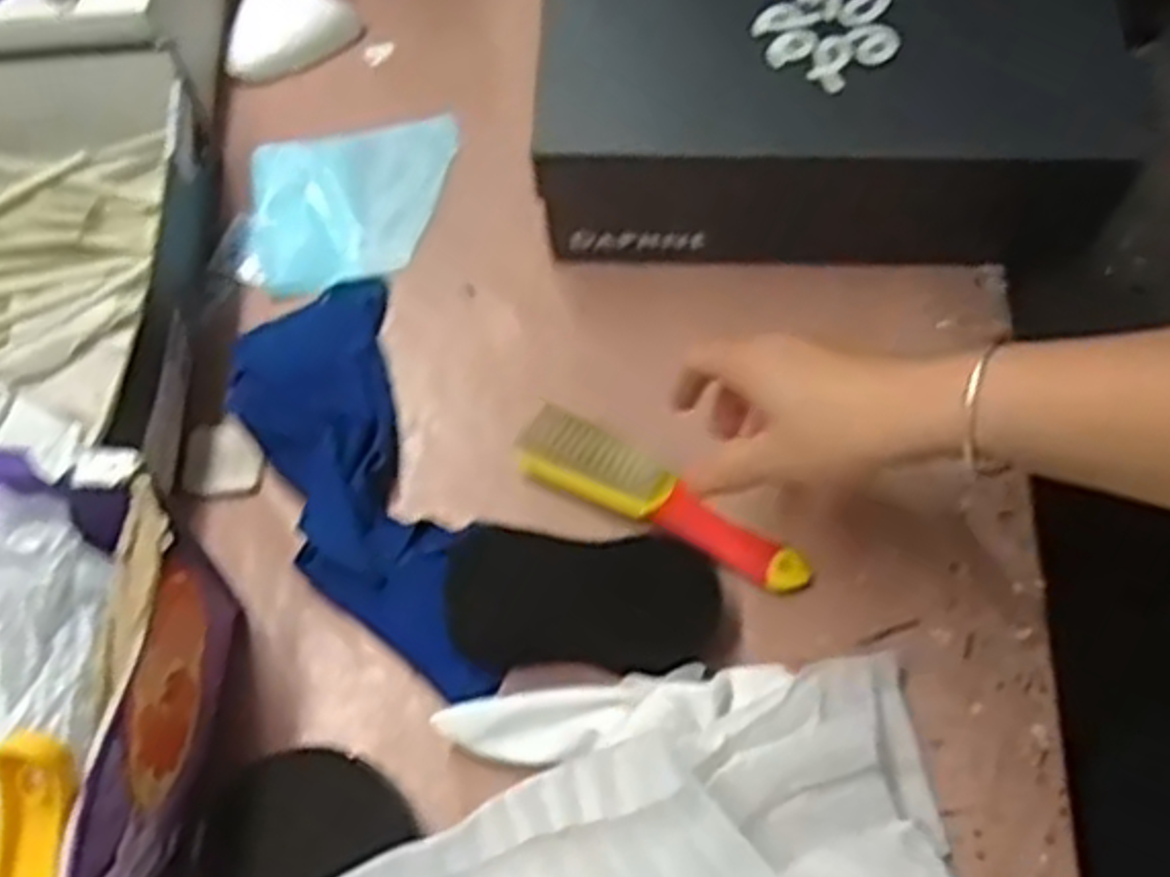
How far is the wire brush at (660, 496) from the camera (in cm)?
64.4
